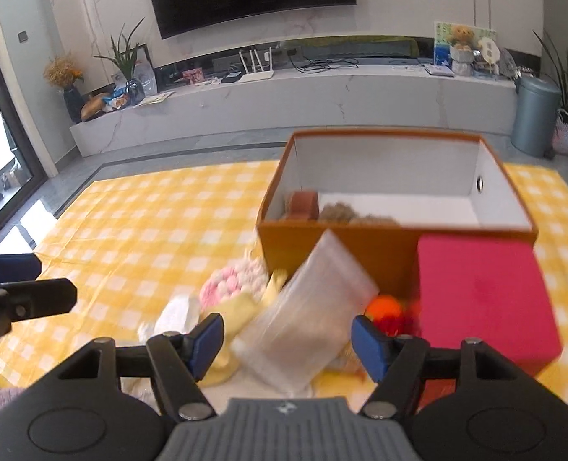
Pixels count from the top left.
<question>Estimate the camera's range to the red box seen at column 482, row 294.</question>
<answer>199 mm.</answer>
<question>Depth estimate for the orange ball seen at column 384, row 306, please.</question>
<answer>291 mm.</answer>
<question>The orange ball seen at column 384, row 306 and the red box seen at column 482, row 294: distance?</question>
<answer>109 mm.</answer>
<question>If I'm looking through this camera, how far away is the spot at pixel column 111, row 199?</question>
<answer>647 mm.</answer>
